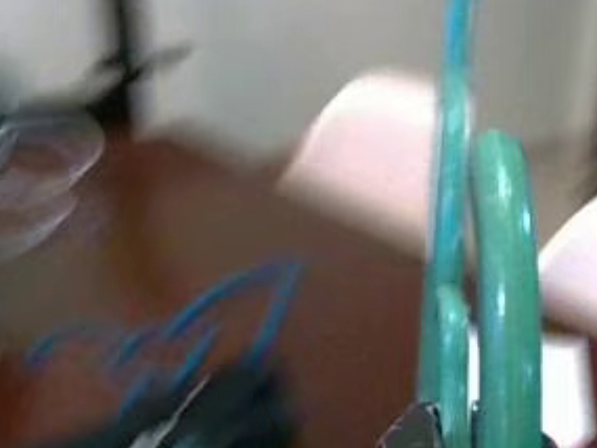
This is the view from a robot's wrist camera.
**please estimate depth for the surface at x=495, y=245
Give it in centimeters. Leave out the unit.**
7.4

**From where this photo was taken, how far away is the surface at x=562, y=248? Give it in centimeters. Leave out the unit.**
86.6

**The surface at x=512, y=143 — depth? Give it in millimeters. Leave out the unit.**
81

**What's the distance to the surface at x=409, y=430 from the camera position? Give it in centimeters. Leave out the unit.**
9.1

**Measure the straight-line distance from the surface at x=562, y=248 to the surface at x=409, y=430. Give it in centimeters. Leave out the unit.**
81.9

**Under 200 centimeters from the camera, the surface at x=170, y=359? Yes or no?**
Yes.

